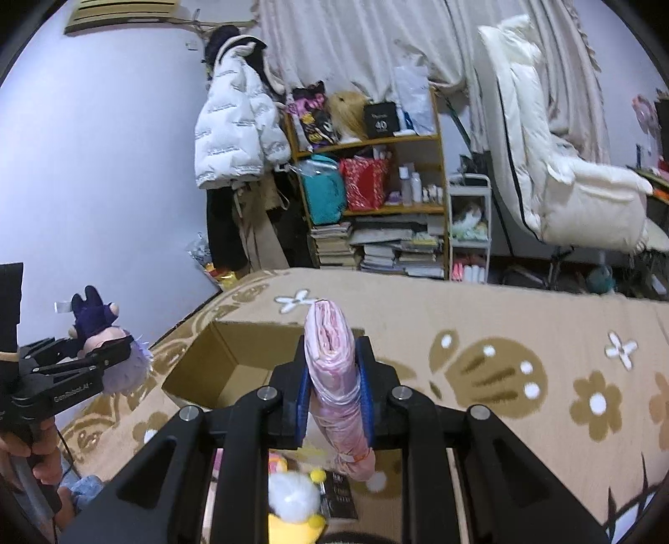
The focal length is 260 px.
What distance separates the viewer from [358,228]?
1.287m

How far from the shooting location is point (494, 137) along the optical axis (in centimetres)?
68.1

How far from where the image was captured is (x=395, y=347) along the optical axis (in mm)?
412

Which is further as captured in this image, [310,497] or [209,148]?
[209,148]

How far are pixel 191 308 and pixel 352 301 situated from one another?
1175 millimetres

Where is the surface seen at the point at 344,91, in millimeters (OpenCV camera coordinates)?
(56, -901, 1015)

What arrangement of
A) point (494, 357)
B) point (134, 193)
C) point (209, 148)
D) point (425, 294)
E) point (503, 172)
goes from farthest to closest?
1. point (134, 193)
2. point (209, 148)
3. point (503, 172)
4. point (425, 294)
5. point (494, 357)

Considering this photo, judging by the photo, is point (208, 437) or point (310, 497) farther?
point (310, 497)

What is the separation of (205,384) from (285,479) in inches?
8.63

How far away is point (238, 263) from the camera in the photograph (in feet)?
4.255

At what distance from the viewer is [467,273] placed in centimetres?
112.6

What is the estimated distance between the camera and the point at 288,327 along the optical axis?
33.2 cm

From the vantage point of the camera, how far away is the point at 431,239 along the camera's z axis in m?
1.162

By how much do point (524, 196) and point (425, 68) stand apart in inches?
28.84

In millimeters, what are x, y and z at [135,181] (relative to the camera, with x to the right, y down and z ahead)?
(-994, -484, 951)

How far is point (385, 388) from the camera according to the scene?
8.2 cm

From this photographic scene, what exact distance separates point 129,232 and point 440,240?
152.9cm

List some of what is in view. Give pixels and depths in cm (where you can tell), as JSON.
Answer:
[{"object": "yellow-and-white plush", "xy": [293, 506]}, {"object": "doll", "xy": [107, 335]}, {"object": "beige patterned rug", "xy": [523, 335], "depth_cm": 35.3}]
